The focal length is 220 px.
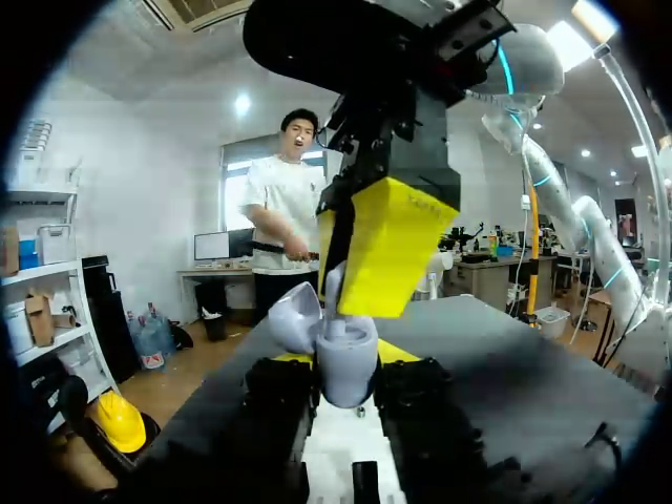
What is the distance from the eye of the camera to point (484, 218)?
260.4 centimetres

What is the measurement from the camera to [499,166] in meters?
2.515

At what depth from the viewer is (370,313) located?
64 mm

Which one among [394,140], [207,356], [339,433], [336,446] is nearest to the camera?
[394,140]

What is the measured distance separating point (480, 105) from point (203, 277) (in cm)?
455.9

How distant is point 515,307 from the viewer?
4.452 ft

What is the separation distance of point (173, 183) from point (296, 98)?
1929 millimetres

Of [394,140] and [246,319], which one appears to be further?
[246,319]

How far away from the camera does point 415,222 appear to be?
5.2cm

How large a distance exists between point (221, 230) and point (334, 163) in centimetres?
191.2

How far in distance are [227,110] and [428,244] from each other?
10.993ft

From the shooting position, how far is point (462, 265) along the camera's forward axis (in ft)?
4.950

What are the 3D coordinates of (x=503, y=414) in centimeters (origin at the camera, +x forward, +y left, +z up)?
(16.7, -19.4, -19.5)

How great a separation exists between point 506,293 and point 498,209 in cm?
182.4

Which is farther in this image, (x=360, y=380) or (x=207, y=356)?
(x=207, y=356)

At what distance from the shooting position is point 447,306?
0.614 meters

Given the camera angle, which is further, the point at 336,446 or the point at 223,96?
the point at 223,96

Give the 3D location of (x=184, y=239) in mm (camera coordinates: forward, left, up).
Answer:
(2327, 2117, 222)

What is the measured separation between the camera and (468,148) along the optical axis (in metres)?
2.543

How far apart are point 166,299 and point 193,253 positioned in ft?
2.640

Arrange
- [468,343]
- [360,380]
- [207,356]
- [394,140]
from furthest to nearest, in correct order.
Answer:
[207,356], [468,343], [360,380], [394,140]

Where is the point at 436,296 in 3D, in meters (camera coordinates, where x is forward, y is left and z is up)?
(1.142, -0.500, -0.220)

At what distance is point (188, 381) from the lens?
1.148 meters
